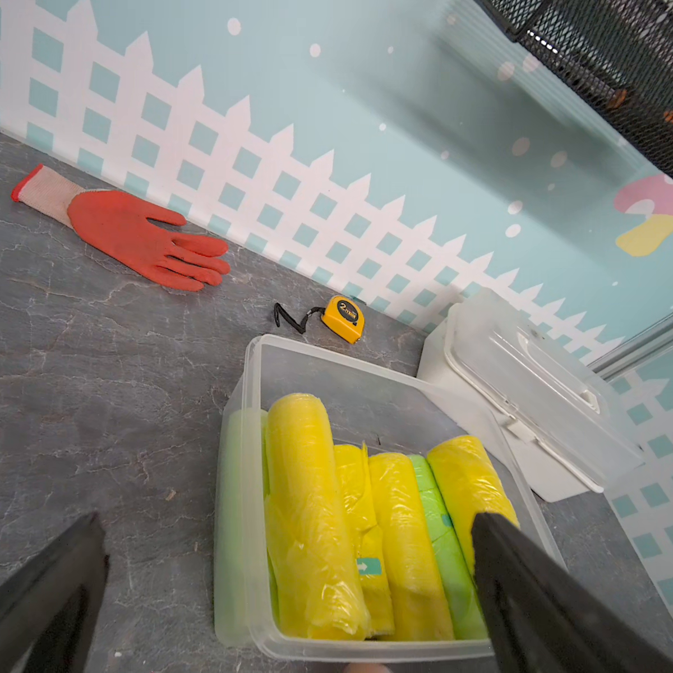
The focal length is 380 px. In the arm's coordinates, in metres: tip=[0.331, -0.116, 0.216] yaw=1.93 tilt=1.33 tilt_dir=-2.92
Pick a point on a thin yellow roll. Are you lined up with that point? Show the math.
Thin yellow roll: at (355, 489)
Where the gripper would land, going straight down: (116, 664)
Error right in the picture ≈ 0.149 m
Error up in the picture ≈ 0.107 m
Picture right, in the arm's axes = (cos(yaw), sin(yaw)) = (cos(1.93), sin(1.93)) = (-0.352, 0.936)
Picture up, in the arm's axes = (-sin(yaw), cos(yaw)) = (-0.936, -0.352)
Move = error right * picture right + error up * picture up = 0.149 * (-0.352, 0.936) + 0.107 * (-0.936, -0.352) = (-0.153, 0.102) m
New position = tip + move = (0.331, -0.116) + (-0.153, 0.102) = (0.178, -0.014) m
Distance to move = sqrt((-0.153)^2 + 0.102^2) = 0.184 m
Lined up (within 0.02 m)? 0.184 >= 0.02, so no
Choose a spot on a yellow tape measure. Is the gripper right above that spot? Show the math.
Yellow tape measure: at (341, 311)
Where the gripper would land, going straight down: (116, 664)
Error right in the picture ≈ 0.181 m
Error up in the picture ≈ 0.353 m
Picture right, in the arm's axes = (cos(yaw), sin(yaw)) = (cos(1.93), sin(1.93)) = (-0.352, 0.936)
Picture up, in the arm's axes = (-sin(yaw), cos(yaw)) = (-0.936, -0.352)
Move = error right * picture right + error up * picture up = 0.181 * (-0.352, 0.936) + 0.353 * (-0.936, -0.352) = (-0.394, 0.045) m
New position = tip + move = (0.331, -0.116) + (-0.394, 0.045) = (-0.063, -0.071) m
Distance to move = sqrt((-0.394)^2 + 0.045^2) = 0.397 m
Lined up (within 0.02 m)? 0.397 >= 0.02, so no
